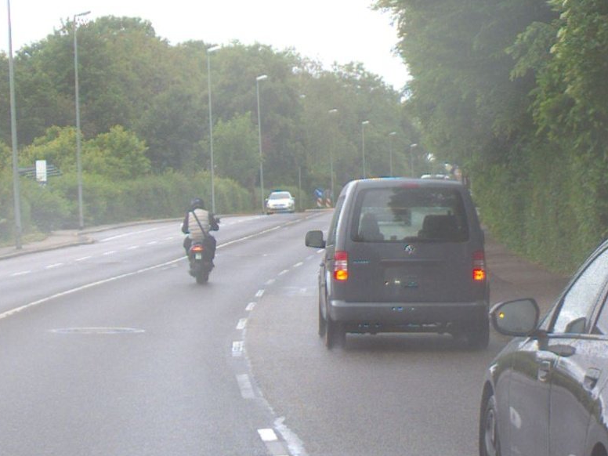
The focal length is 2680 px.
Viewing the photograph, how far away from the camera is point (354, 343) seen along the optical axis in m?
27.9

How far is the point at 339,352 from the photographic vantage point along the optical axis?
87.1 ft

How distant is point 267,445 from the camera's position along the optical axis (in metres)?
16.6

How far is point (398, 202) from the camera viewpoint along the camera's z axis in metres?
27.6

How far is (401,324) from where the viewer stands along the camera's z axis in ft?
92.5

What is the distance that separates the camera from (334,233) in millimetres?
30311

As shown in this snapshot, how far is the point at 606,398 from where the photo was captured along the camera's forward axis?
24.9 ft

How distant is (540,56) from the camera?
48383 mm

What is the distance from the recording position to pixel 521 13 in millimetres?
46662
